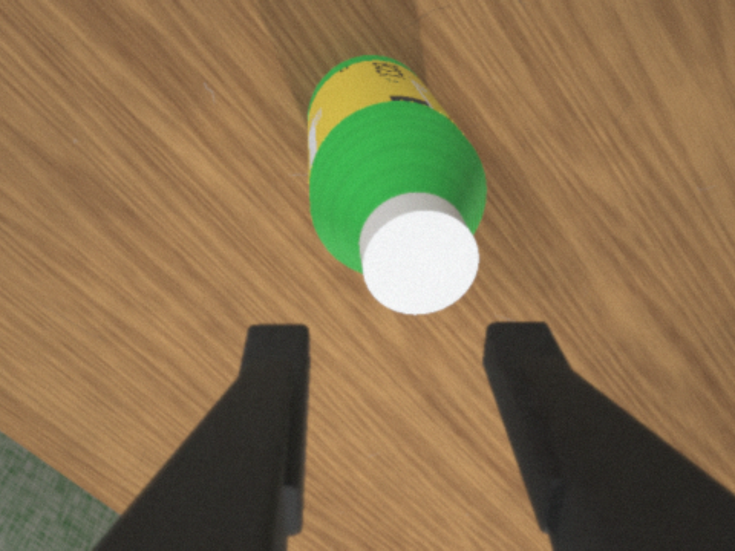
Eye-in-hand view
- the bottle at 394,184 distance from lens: 18.0 cm
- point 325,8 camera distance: 27.7 cm
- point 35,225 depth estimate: 31.0 cm
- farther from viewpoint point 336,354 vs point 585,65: Point 336,354
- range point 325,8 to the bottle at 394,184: 13.4 cm
